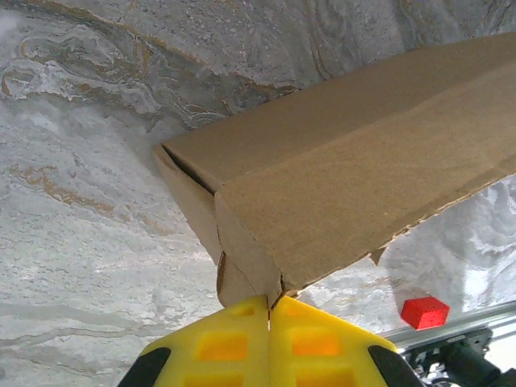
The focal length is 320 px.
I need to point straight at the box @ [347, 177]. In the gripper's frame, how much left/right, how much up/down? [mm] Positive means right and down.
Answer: [28, -29]
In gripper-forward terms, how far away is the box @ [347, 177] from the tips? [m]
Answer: 0.033
